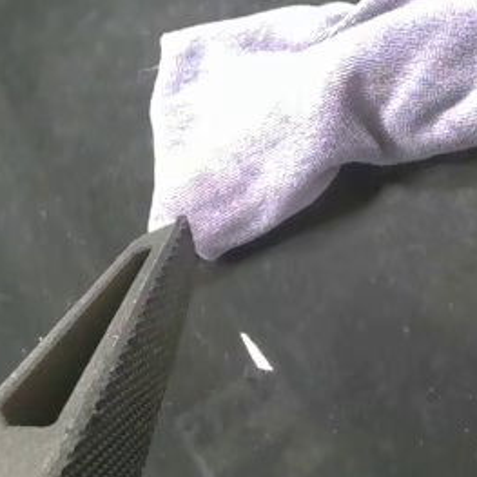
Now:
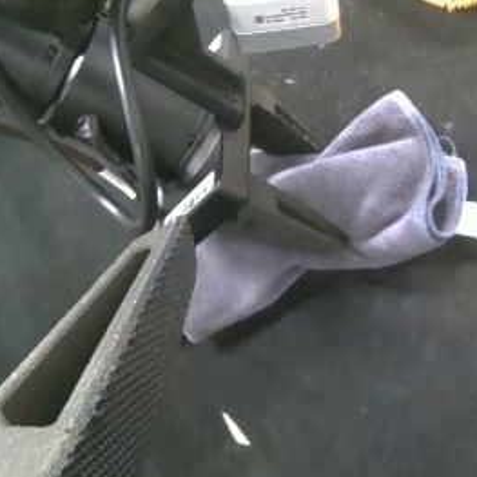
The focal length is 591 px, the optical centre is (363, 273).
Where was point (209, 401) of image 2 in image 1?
[226, 320]
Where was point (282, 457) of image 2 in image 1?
[309, 385]
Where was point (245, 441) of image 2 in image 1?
[267, 366]
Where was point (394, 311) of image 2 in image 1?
[444, 208]
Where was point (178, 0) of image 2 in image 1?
out of view
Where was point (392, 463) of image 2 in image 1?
[441, 394]
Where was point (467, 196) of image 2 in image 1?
out of view
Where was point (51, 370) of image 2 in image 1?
on the gripper
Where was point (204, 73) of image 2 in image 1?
out of view
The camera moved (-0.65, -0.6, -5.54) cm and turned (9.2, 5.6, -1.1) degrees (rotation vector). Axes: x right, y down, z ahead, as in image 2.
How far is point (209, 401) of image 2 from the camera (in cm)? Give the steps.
Same point in image 1: (226, 320)
Lens distortion: small
Without the rotation = (226, 320) rotated by (-9.2, -5.6, 1.1) degrees = (157, 417)
Shift in x = 157 - 209 = -52 px
Pixels from centre = 157 - 363 = -206 px
Depth = (focal length * move right - pixels from centre * move ahead) / shift = (591 * (-0.65) - (-206) * (-5.54)) / (-52) = (-384.15 - 1141.24) / (-52) = -1525.39 / (-52) = 29.3 cm
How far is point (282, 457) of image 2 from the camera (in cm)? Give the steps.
Same point in image 1: (309, 385)
Lens distortion: small
Without the rotation = (309, 385) rotated by (-9.2, -5.6, 1.1) degrees = (243, 488)
Shift in x = 243 - 282 = -39 px
Pixels from centre = 243 - 363 = -120 px
Depth = (focal length * move right - pixels from centre * move ahead) / shift = (591 * (-0.65) - (-120) * (-5.54)) / (-39) = (-384.15 - 664.8) / (-39) = -1048.95 / (-39) = 26.9 cm
